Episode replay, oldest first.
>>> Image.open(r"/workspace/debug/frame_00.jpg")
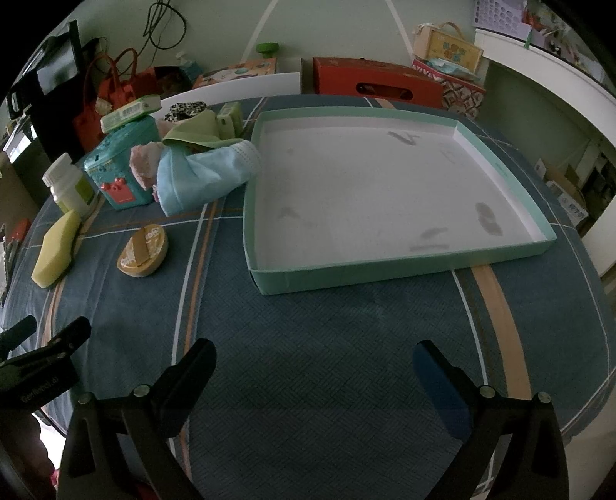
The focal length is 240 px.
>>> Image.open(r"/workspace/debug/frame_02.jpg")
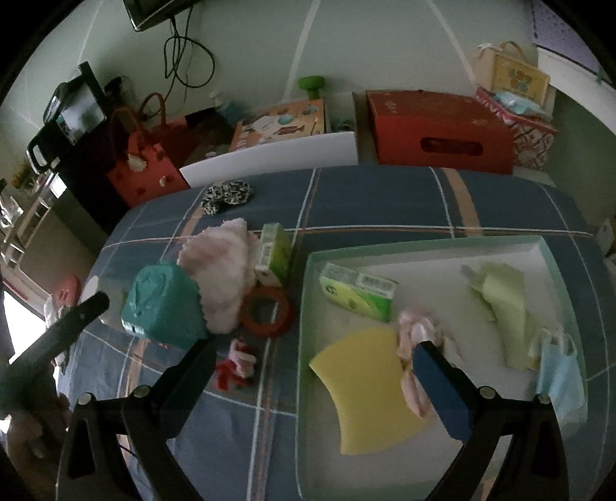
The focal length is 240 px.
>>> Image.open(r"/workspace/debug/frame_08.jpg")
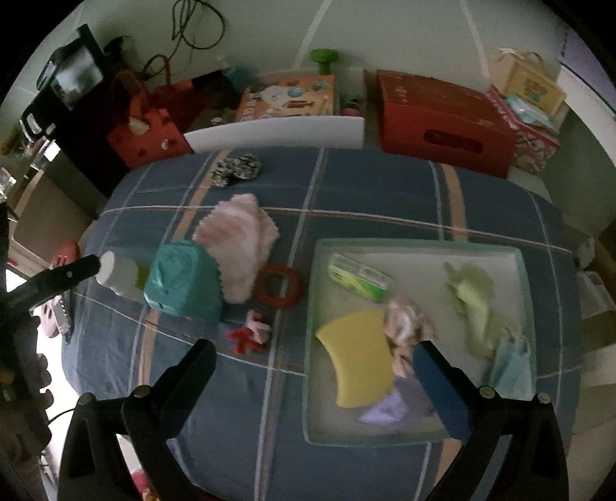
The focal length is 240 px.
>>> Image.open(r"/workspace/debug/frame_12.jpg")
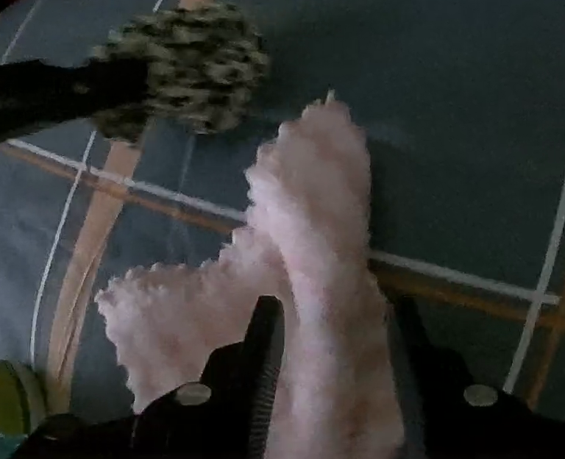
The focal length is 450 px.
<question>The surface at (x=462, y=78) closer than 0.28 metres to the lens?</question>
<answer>Yes</answer>
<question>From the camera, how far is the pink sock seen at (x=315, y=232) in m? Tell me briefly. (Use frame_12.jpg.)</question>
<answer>Around 0.149 metres.</answer>
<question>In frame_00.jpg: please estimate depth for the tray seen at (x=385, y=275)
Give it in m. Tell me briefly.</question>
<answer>0.148 metres or so.</answer>
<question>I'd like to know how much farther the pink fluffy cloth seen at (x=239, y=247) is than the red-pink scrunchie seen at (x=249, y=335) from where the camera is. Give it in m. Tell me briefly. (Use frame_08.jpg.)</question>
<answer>Looks like 0.043 metres.</answer>
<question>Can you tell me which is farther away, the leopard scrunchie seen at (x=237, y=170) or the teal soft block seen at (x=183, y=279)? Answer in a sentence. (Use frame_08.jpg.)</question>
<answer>The leopard scrunchie, it's more distant.</answer>
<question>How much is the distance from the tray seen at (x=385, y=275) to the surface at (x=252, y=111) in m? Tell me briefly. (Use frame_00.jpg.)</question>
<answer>Straight line: 0.357 metres.</answer>
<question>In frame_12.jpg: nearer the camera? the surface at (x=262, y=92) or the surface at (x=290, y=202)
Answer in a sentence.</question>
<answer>That's the surface at (x=290, y=202).</answer>
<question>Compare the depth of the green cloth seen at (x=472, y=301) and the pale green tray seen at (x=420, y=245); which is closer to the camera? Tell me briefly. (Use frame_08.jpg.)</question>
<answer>The green cloth, by the look of it.</answer>
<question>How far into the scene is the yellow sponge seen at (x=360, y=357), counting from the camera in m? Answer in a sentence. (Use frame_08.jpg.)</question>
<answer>The camera is 0.224 metres from the yellow sponge seen at (x=360, y=357).</answer>
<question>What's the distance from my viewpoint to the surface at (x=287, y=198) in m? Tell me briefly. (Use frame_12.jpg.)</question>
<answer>0.153 metres.</answer>
